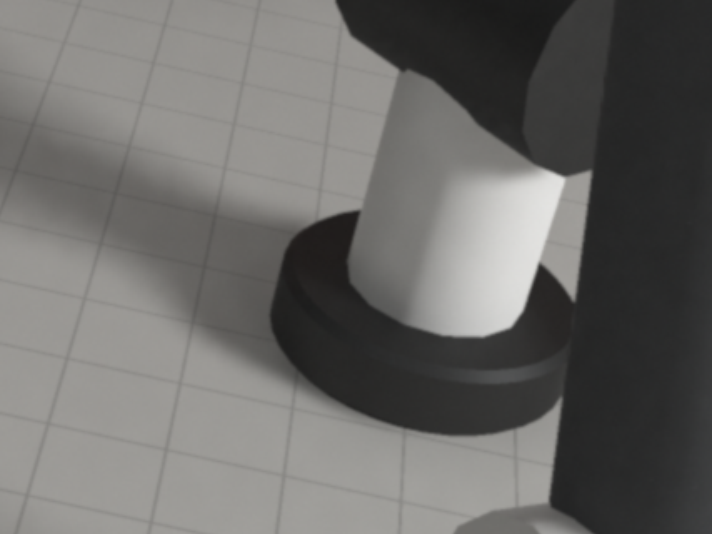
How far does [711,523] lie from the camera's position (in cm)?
59.8

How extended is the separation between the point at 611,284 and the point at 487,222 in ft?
1.07

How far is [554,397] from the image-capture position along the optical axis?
969mm

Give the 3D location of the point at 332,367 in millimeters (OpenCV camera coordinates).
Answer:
(-10, 43, 938)

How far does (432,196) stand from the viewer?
0.92 metres

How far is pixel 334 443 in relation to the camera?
92.1 cm

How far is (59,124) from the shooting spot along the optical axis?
1.10m

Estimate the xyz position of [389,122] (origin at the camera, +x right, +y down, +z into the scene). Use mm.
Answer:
(14, -61, 935)

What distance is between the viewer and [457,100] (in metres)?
0.89

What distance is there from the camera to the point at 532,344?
95.7 cm

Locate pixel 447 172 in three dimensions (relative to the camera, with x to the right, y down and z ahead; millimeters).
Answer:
(38, -39, 909)

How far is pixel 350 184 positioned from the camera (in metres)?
1.12

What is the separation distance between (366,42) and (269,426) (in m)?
0.17

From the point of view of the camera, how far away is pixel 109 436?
88.8 centimetres
